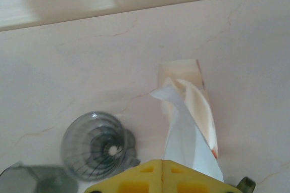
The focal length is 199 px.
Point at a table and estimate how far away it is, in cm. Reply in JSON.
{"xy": [75, 69], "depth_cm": 45.1}
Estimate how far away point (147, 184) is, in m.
0.069
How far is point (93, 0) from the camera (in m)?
0.477
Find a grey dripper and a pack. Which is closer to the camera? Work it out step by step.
Grey dripper: pixel (96, 147), depth ≈ 34.9 cm
Pack: pixel (179, 71), depth ≈ 27.3 cm
Compare the depths: 27.3 < 34.9
Closer to the camera: pack
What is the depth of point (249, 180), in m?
0.264
